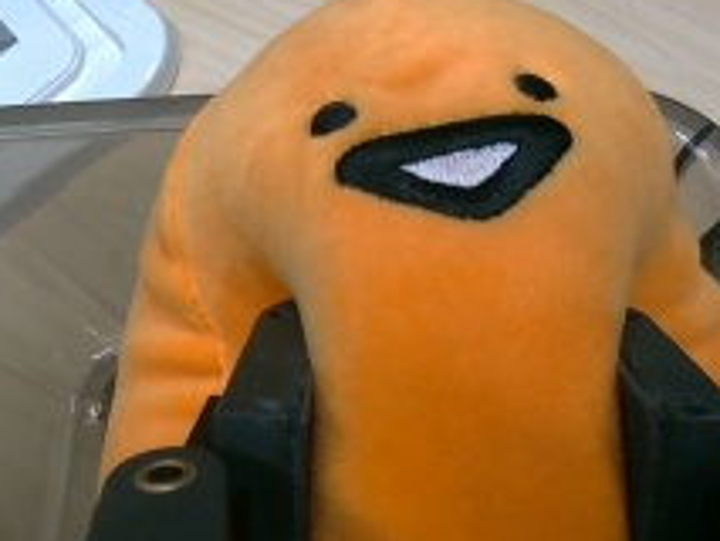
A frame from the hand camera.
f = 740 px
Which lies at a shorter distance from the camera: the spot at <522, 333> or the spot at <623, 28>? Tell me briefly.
The closer one is the spot at <522, 333>.

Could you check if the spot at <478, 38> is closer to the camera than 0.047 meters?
No

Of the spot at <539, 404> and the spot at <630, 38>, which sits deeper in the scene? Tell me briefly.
The spot at <630, 38> is further.

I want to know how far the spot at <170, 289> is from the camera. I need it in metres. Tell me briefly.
Estimated at 0.111 meters.

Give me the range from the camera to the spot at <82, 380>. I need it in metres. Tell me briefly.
That's 0.295 meters.

